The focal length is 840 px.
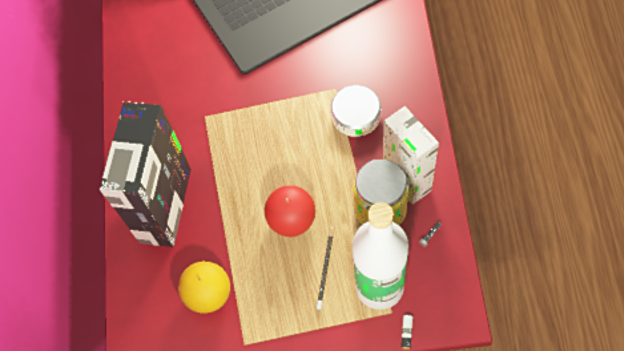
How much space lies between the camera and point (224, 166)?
4.646ft

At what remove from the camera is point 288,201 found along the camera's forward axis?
1.294m

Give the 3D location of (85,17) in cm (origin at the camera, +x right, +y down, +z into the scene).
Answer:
(-51.7, -36.0, 191.9)

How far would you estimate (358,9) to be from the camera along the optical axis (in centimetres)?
152.1

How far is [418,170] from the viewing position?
125.5cm

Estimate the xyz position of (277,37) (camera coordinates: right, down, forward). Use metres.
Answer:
(-0.062, -0.247, 1.507)

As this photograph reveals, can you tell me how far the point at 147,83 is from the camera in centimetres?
150.0

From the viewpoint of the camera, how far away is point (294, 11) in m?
1.529

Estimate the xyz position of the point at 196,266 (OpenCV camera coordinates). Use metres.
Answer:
(-0.177, 0.140, 1.276)

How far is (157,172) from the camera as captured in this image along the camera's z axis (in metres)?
1.239

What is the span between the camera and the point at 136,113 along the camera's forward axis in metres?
1.218

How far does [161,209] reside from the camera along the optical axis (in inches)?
50.28
